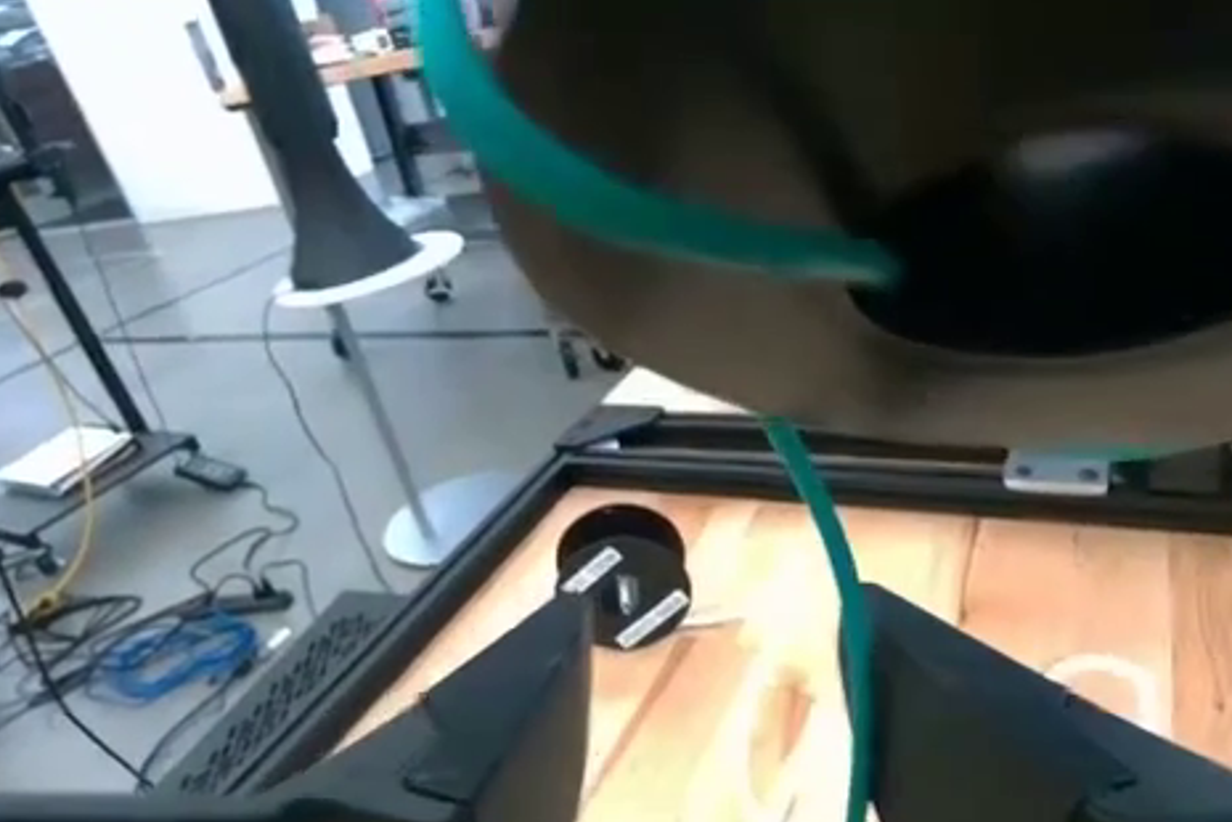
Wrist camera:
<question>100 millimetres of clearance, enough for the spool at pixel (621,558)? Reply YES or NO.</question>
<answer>YES</answer>
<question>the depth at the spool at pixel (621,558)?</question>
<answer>416 millimetres</answer>
